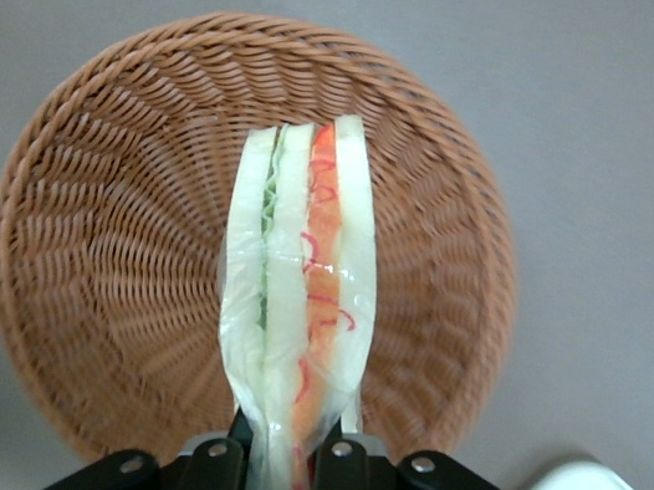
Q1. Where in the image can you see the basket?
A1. (92, 265)

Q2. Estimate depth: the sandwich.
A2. Its depth is about 13.8 cm.

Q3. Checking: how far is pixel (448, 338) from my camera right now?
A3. About 29.0 cm.

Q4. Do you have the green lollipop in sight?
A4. nope

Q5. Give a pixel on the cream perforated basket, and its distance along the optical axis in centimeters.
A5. This image doesn't seem to have a cream perforated basket in it.

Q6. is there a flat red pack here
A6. nope

